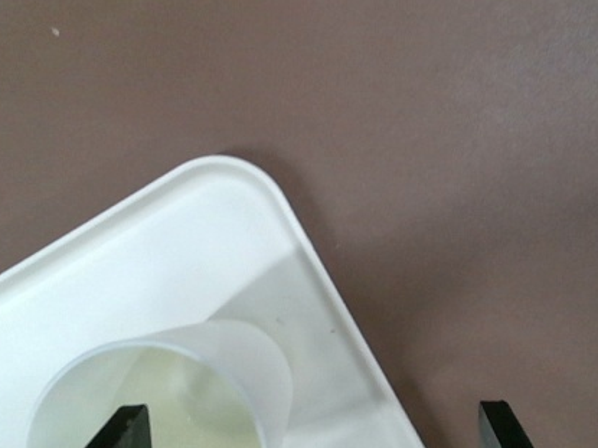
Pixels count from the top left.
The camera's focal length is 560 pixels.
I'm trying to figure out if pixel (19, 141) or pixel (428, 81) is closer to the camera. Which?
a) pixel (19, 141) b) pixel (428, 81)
b

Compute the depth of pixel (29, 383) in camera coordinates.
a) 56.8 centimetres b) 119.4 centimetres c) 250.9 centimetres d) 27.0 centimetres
d

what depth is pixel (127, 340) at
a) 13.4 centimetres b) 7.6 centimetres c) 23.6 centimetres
c

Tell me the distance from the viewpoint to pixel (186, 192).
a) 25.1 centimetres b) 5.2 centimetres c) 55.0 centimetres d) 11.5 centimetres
a

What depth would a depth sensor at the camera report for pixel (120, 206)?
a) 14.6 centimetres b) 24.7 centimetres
b

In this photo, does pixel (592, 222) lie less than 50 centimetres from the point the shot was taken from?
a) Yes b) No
a

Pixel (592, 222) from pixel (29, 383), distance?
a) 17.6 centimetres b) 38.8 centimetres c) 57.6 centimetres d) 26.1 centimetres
d

